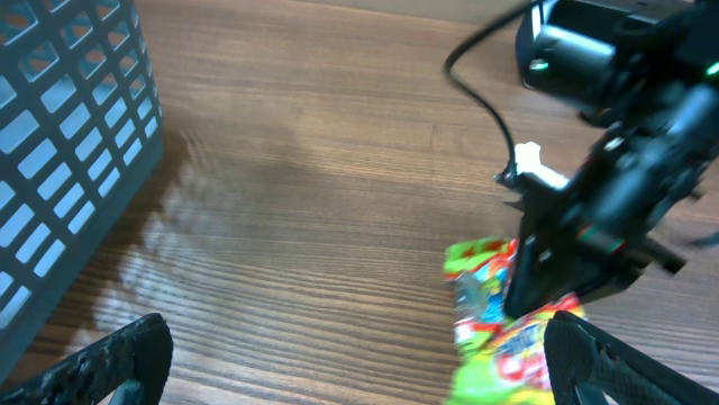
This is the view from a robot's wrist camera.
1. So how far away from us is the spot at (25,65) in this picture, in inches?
Approximately 7.8 in.
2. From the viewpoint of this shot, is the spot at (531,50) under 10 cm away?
No.
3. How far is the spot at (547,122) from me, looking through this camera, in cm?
Depth: 48.3 cm.
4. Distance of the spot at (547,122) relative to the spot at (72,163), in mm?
They're about 512 mm apart.
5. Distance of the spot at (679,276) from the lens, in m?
It's 0.358 m away.
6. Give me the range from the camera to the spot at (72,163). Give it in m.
The depth is 0.250 m.
